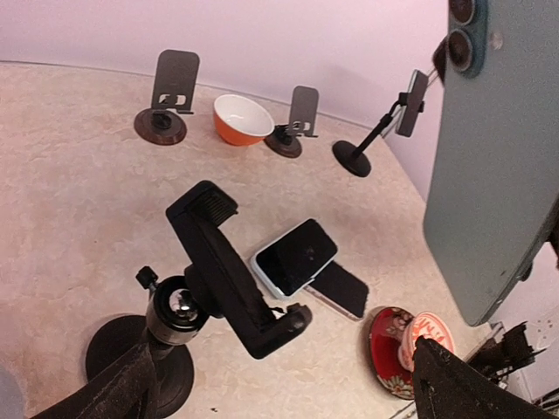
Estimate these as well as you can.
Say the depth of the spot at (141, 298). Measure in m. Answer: 0.310 meters
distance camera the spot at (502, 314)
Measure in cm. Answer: 66.7 centimeters
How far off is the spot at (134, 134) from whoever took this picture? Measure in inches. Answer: 17.7 inches
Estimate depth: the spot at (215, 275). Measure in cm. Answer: 11.5 centimeters
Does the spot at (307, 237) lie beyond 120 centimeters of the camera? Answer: no
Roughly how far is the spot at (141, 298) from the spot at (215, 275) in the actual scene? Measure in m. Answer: 0.246 meters
